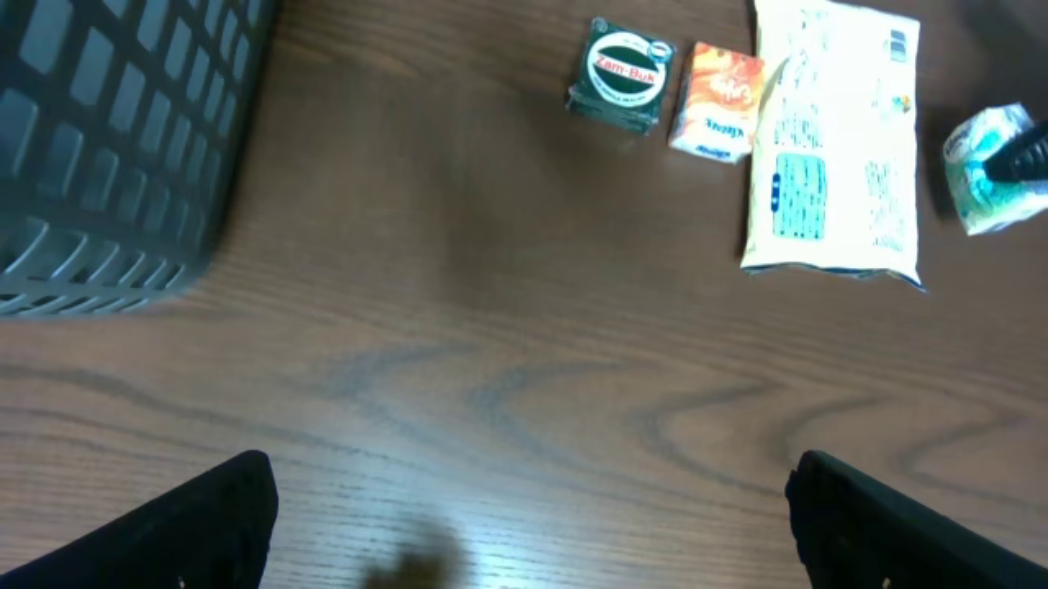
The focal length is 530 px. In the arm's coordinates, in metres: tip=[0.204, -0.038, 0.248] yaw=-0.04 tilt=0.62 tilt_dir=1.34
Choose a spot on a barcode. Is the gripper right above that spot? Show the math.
Barcode: at (896, 46)
Where the gripper would land: (472, 407)
Error right in the picture ~ 0.293 m
Error up in the picture ~ 0.257 m
Picture right, in the arm's axes = (cos(yaw), sin(yaw)) = (cos(-0.04), sin(-0.04)) = (0.999, -0.040)
Picture up, in the arm's axes = (-sin(yaw), cos(yaw)) = (0.040, 0.999)
Move = error right * picture right + error up * picture up = 0.293 * (0.999, -0.040) + 0.257 * (0.040, 0.999) = (0.303, 0.245) m
New position = tip + move = (0.204, -0.038) + (0.303, 0.245) = (0.507, 0.207) m
Distance to move = sqrt(0.303**2 + 0.245**2) = 0.390 m
Lined up (within 0.02 m)? 0.390 >= 0.02, so no
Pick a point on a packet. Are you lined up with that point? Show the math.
Packet: at (835, 144)
Where the gripper would land: (472, 407)
Error right in the picture ~ 0.242 m
Error up in the picture ~ 0.180 m
Picture right, in the arm's axes = (cos(yaw), sin(yaw)) = (cos(-0.04), sin(-0.04)) = (0.999, -0.040)
Picture up, in the arm's axes = (-sin(yaw), cos(yaw)) = (0.040, 0.999)
Move = error right * picture right + error up * picture up = 0.242 * (0.999, -0.040) + 0.180 * (0.040, 0.999) = (0.249, 0.170) m
New position = tip + move = (0.204, -0.038) + (0.249, 0.170) = (0.453, 0.132) m
Distance to move = sqrt(0.249**2 + 0.170**2) = 0.301 m
Lined up (within 0.02 m)? 0.301 >= 0.02, so no
